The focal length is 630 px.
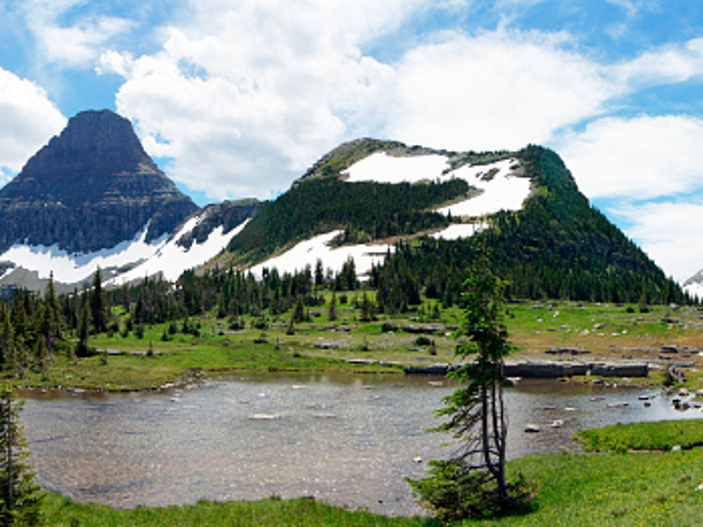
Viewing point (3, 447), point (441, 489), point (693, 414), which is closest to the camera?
point (3, 447)

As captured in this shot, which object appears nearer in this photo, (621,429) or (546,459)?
(546,459)

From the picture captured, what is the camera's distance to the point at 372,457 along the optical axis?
4234 cm

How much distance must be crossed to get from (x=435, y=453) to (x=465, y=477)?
52.9ft

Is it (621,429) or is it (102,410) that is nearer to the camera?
(621,429)

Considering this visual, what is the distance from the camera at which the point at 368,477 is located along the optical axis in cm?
3725

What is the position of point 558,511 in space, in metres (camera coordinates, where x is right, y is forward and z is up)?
(7.83, 26.28, -9.69)

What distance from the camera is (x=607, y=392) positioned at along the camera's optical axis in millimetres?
78748

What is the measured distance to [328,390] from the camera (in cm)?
7785

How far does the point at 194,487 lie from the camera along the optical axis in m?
34.2

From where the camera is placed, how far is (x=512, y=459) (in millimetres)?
41690

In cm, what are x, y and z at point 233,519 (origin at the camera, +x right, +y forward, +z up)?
(-528, 2747, -1133)

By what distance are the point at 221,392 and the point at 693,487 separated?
56.9 metres

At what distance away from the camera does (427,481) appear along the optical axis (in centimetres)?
2798

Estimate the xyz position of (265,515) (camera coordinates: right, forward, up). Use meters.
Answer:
(-3.94, 28.13, -11.32)

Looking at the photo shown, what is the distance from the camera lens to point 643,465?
33.5 metres

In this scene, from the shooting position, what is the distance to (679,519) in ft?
67.5

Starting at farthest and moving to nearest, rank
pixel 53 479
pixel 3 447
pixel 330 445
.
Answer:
pixel 330 445 > pixel 53 479 > pixel 3 447

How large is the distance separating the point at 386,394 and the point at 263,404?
51.4 feet

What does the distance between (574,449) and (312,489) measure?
19976 mm

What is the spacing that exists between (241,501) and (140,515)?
530cm

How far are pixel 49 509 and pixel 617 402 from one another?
2255 inches
